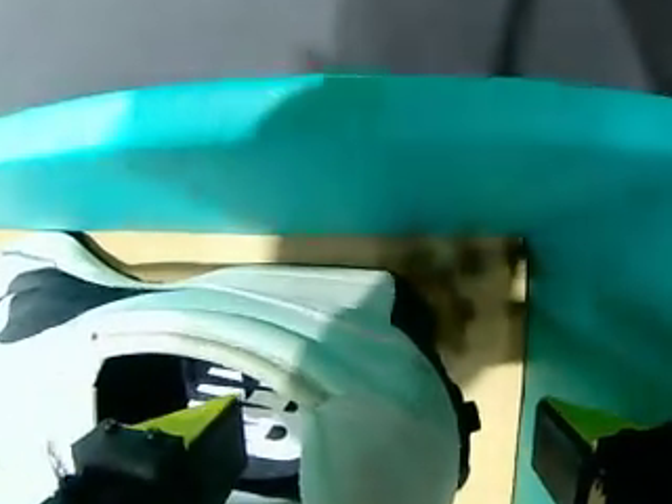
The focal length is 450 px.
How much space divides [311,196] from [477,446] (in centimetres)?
15.0

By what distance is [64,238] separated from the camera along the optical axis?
0.191 meters

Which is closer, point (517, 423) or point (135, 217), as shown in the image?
point (135, 217)

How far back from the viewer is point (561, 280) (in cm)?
14.2

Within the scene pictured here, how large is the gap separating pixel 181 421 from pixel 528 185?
0.086 m

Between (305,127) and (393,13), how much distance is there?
6.55 inches

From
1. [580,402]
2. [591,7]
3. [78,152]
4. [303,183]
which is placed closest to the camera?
[78,152]

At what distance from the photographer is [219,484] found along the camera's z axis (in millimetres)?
89

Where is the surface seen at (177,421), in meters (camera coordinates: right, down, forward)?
(-0.035, 0.036, 0.086)

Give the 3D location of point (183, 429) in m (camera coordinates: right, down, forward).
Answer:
(-0.032, 0.036, 0.083)

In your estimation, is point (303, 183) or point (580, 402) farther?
point (580, 402)

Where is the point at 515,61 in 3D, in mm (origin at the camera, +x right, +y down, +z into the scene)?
(80, -88, 179)

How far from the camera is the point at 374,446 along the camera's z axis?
82 millimetres

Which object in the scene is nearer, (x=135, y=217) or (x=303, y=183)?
(x=303, y=183)

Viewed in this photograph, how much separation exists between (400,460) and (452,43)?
17.4 cm

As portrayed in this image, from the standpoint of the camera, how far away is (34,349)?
0.310ft

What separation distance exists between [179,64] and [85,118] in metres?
0.165

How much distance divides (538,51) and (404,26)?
0.064 metres

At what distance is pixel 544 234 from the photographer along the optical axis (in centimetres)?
15.7

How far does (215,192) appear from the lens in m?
0.092

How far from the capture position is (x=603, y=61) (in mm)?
174

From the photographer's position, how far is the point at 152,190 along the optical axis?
88mm

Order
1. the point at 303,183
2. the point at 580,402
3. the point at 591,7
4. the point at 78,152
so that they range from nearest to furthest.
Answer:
the point at 78,152 → the point at 303,183 → the point at 580,402 → the point at 591,7
